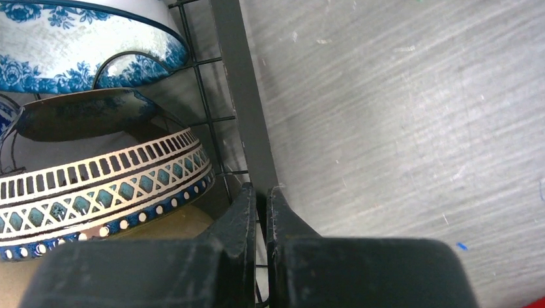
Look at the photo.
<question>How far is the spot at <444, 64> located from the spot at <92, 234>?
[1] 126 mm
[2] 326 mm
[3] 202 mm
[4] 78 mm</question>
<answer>3</answer>
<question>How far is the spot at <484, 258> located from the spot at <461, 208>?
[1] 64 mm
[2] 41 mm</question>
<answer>2</answer>
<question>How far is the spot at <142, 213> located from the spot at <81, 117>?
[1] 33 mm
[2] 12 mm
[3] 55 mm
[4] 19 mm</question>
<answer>3</answer>
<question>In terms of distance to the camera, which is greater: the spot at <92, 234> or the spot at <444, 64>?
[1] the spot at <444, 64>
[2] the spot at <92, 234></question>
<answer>1</answer>
